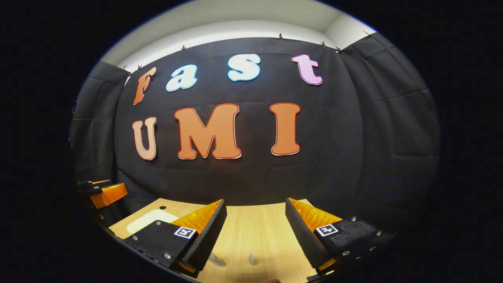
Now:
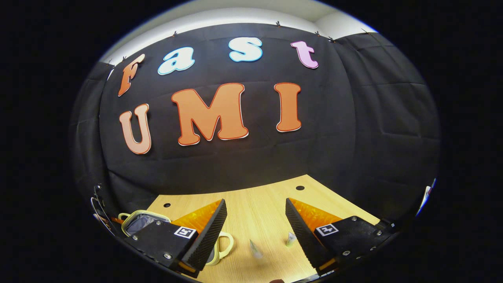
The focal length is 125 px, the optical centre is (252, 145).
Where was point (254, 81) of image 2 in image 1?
[249, 101]
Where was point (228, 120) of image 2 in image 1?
[222, 141]
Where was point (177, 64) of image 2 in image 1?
[182, 82]
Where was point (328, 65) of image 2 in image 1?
[334, 80]
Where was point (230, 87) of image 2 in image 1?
[226, 107]
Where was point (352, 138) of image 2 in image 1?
[358, 162]
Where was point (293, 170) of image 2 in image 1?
[290, 194]
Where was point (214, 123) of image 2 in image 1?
[209, 142]
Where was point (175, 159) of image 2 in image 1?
[175, 169]
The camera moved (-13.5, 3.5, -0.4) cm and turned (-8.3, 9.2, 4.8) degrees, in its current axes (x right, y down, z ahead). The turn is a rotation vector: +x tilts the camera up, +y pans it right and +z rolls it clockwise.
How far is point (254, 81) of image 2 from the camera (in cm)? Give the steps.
In image 1: (249, 101)
Lens distortion: too large to triangulate
Depth ≈ 54.4 cm
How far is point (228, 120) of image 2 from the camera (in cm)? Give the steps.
In image 1: (222, 141)
Lens distortion: small
Corrected for the turn = (222, 141) rotated by (8.3, -9.2, -4.8) degrees = (198, 126)
Parallax in x = 198 - 228 = -30 px
Pixels from centre = 198 - 252 = -54 px
Depth = (focal length · move right - pixels from centre · move ahead) / parallax = (125 · (-13.5) - (-54) · (-0.4)) / (-30) = (-1687.5 - 21.6) / (-30) = -1709.1 / (-30) = 57.0 cm
